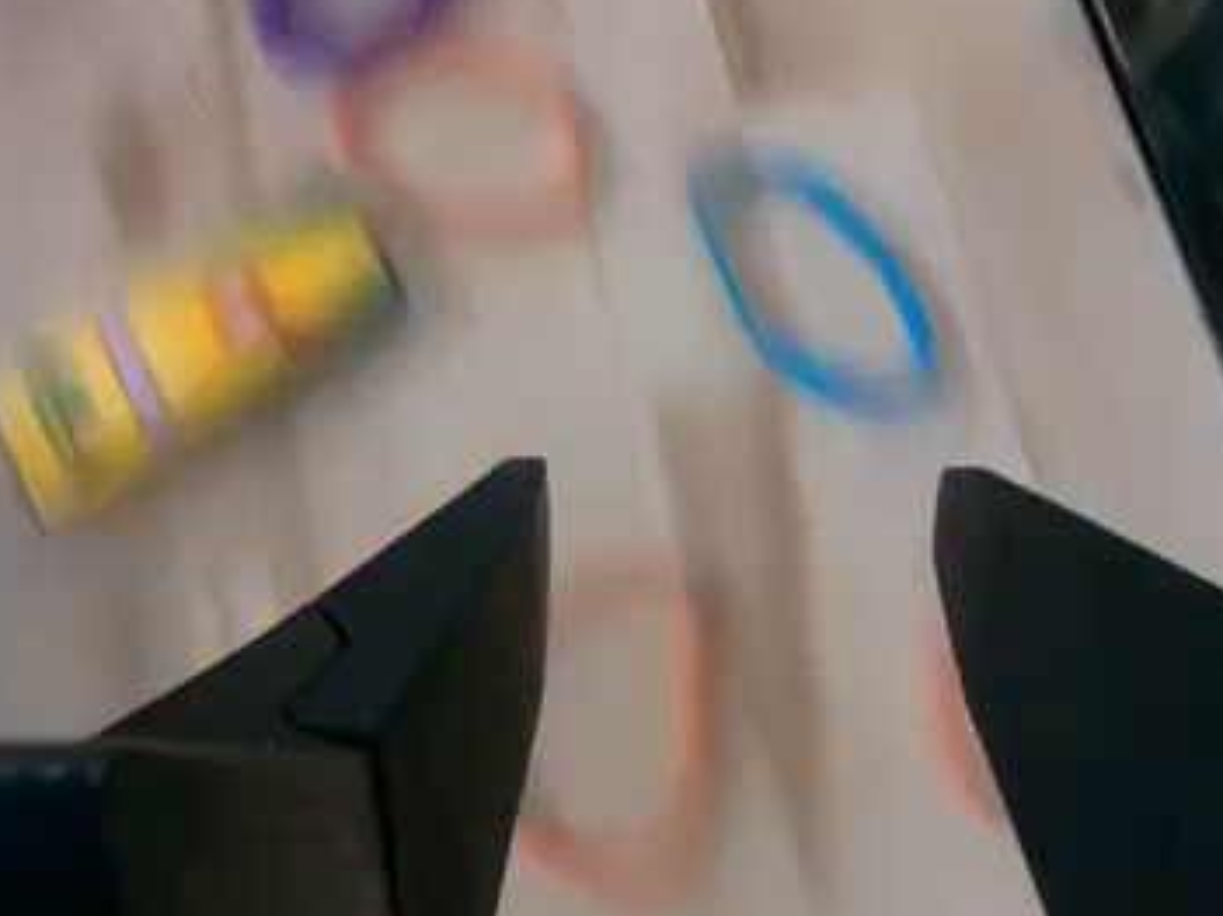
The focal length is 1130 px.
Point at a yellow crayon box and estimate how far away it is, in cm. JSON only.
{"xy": [130, 377], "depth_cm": 26.1}
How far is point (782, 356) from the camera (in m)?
0.270
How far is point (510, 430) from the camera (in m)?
0.268
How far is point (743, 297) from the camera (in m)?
0.275
